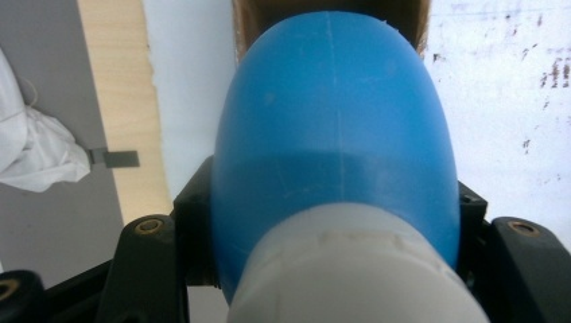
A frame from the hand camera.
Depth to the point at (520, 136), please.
32.1 cm
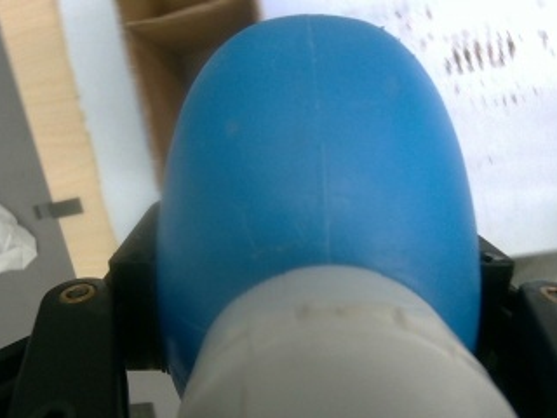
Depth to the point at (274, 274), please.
6.7 cm
